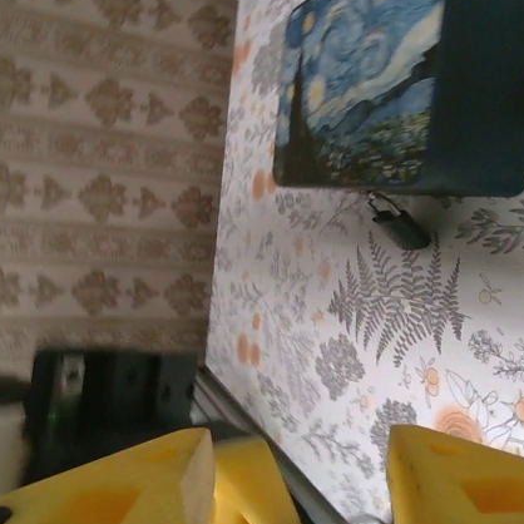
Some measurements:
Prompt: As the camera sees it, are both 'the gripper isn't right of the tiny dark padlock at pixel column 398, row 225' and 'the tiny dark padlock at pixel column 398, row 225 isn't left of the gripper' true?
[A] yes
[B] no
Response: A

Prompt: Reading the photo right to left like a line of Arabic text, do you come to the tiny dark padlock at pixel column 398, row 225 before or after the photo's centre?
[A] after
[B] before
Response: B

Prompt: A hand reaching in from which edge of the photo is more likely to knock the starry-night box at pixel column 416, row 74, right or left?
[A] left
[B] right
Response: B

